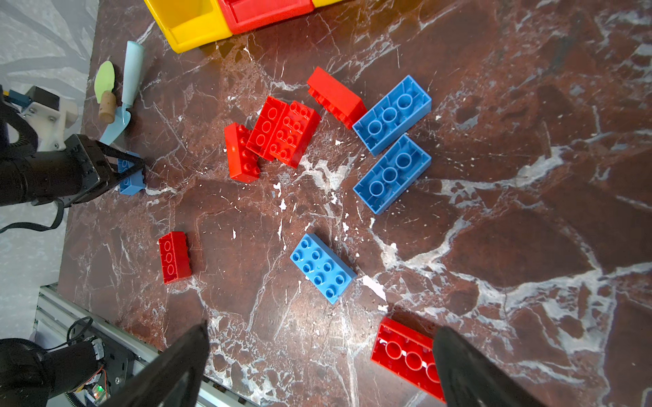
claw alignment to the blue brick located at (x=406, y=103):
Right by 3 inches, up by 3 inches
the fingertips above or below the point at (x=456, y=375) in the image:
Above
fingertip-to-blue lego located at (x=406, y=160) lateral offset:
Right by 3 inches
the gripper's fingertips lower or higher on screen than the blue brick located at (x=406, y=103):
Lower
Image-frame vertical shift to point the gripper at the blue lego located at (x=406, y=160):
Up
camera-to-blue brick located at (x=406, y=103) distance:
8 inches
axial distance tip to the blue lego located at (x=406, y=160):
6 inches
